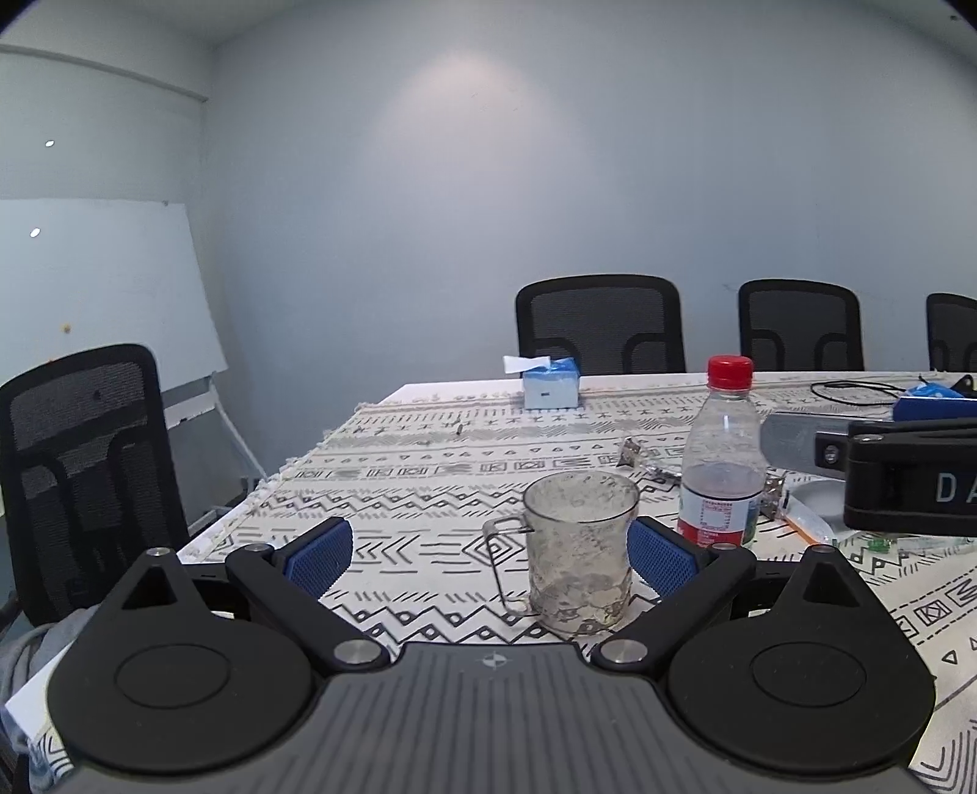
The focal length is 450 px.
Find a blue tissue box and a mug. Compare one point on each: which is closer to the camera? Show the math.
Blue tissue box: pixel (548, 387), depth ≈ 80.4 cm
Mug: pixel (571, 502), depth ≈ 29.7 cm
Comparison: 29.7 < 80.4
Answer: mug
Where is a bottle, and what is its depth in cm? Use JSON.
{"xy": [724, 464], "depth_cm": 26.9}
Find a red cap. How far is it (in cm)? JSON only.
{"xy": [731, 373], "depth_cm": 26.3}
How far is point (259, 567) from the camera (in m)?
0.086
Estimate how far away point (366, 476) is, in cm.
57.9
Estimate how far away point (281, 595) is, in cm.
7.6
